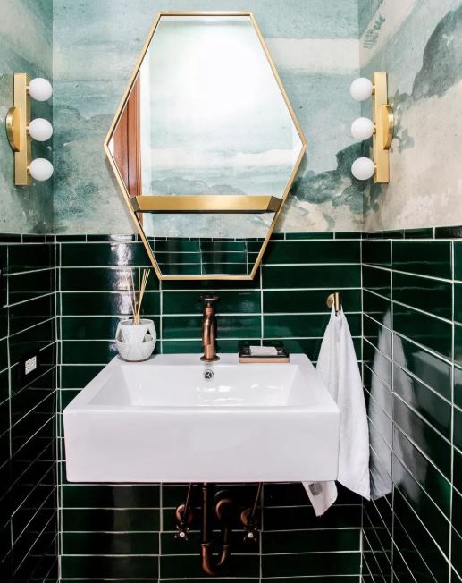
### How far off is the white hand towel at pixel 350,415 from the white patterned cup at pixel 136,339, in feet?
2.1

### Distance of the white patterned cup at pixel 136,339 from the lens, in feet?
7.0

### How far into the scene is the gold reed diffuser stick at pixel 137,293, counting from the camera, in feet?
7.3

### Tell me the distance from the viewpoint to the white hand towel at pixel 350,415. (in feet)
7.0

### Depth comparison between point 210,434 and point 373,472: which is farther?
point 373,472

